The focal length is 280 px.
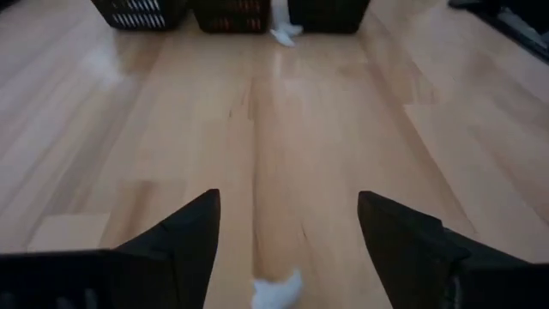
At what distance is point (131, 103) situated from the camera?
0.262m

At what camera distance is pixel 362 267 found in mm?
156

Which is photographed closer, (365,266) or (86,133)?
(365,266)

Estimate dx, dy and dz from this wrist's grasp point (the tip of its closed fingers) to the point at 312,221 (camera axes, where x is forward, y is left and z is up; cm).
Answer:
(6.7, -1.3, -2.1)

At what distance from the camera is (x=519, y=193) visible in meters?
0.190

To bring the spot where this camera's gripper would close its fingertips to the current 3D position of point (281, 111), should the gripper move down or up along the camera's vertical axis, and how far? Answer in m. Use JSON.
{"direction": "up", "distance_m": 0.061}

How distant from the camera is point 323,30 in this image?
35.9 cm

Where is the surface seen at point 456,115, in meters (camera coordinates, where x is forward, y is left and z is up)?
(0.249, -0.163, 0.038)

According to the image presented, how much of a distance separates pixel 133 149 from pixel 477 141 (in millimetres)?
279

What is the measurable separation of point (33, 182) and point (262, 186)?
0.165 metres

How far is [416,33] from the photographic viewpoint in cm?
36.8

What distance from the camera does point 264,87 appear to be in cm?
27.9

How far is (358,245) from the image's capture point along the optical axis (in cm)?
16.5

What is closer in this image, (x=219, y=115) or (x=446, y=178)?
(x=446, y=178)

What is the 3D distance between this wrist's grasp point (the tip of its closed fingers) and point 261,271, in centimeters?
6.6

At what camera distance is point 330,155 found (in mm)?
215

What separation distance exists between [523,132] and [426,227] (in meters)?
0.231

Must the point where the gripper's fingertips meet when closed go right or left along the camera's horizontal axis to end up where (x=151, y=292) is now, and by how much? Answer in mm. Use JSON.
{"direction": "left", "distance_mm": 34}

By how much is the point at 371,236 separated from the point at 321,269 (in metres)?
0.068

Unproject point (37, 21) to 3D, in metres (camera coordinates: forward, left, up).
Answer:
(0.398, 0.345, 0.195)

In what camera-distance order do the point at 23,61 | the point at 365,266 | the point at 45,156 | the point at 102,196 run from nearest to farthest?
the point at 365,266, the point at 102,196, the point at 45,156, the point at 23,61

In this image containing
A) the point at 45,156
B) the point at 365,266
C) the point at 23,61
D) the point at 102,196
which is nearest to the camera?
the point at 365,266

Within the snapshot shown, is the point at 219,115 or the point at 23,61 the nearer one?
the point at 219,115

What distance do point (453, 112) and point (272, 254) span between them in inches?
8.25

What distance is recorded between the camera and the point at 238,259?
0.159 meters

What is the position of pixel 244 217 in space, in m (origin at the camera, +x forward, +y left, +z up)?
(0.178, 0.021, -0.039)

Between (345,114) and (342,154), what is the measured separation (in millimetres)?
51
